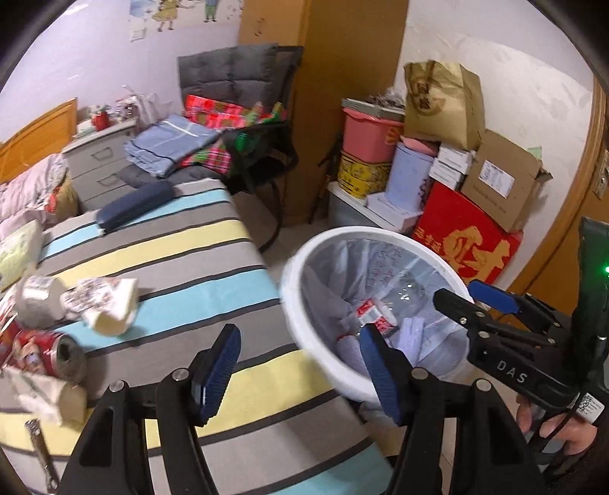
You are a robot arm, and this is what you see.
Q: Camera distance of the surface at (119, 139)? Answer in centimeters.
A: Maybe 66.9 cm.
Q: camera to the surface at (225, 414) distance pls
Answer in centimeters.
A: It's about 14.1 cm away.
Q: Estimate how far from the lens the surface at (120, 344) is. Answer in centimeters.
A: That's 16.0 cm.
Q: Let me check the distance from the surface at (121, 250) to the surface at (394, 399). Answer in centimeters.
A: Roughly 33.1 cm in a straight line.
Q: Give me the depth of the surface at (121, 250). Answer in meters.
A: The camera is 0.242 m from the surface at (121, 250).
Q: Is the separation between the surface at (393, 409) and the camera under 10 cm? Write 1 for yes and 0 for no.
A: 1
